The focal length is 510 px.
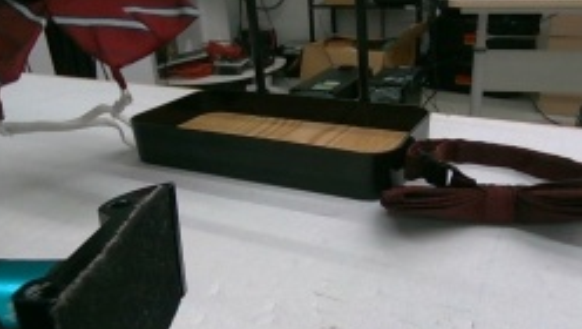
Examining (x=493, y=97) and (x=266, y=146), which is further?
(x=493, y=97)

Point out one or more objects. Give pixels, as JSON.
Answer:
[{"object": "white strap", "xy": [69, 123]}]

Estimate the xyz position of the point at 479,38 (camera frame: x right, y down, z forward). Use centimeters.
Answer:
(63.3, -42.0, 167.7)

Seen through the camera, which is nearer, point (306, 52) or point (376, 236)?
point (376, 236)

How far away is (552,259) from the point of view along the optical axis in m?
0.224

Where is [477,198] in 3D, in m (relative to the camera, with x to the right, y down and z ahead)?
(0.095, 0.017, 0.252)

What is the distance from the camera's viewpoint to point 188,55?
3001 millimetres

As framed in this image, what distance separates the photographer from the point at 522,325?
0.187m

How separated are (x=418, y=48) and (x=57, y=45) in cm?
186.2

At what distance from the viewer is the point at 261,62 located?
414 mm

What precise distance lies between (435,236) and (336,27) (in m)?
3.129

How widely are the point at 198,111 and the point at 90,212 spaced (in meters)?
0.154

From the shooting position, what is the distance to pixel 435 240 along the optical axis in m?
0.248

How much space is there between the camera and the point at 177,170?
35.7 centimetres

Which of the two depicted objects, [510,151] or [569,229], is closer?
[569,229]

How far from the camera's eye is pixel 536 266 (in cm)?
22.0

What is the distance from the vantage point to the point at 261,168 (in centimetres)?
32.2

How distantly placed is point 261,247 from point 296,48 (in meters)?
3.015
